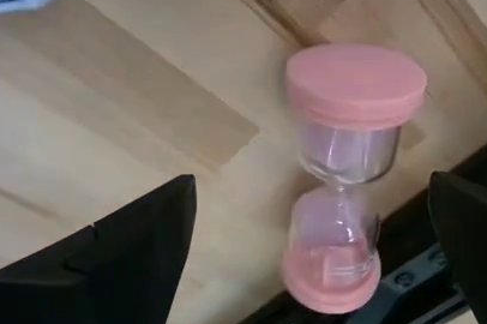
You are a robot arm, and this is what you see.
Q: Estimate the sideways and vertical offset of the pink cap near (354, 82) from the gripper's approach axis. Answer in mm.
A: right by 10 mm / up by 27 mm
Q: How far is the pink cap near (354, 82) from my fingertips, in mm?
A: 34 mm
